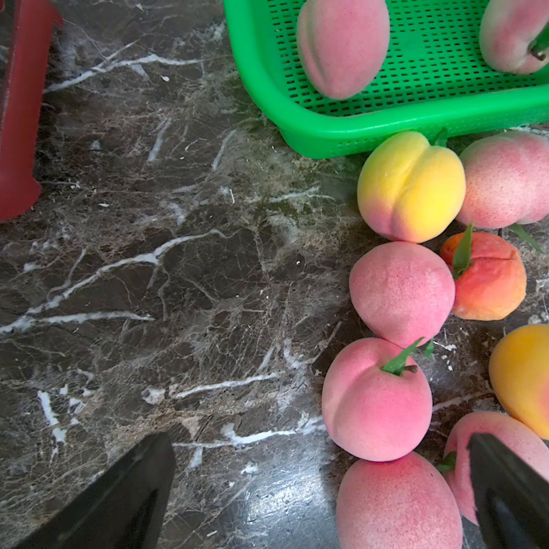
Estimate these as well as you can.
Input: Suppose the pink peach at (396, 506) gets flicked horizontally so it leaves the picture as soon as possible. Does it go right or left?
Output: right
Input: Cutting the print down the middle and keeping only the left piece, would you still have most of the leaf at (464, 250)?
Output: no
